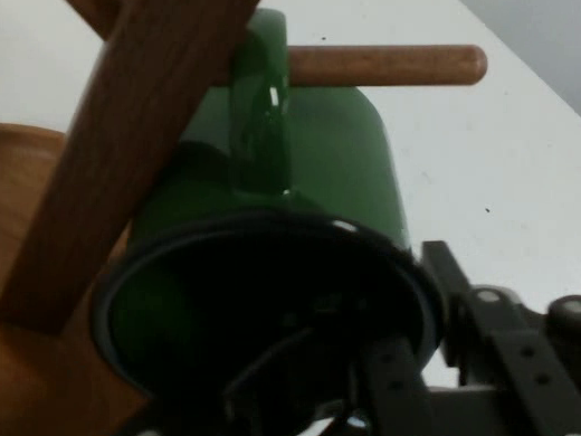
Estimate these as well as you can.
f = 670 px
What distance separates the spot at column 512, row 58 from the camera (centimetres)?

58.6 centimetres.

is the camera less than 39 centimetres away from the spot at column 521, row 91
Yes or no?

No.

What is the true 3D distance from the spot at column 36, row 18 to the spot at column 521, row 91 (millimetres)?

392 millimetres.

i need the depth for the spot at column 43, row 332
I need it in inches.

8.6 inches.

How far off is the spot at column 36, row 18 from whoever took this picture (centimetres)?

32.2 centimetres.

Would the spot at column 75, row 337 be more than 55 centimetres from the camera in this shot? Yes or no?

No.

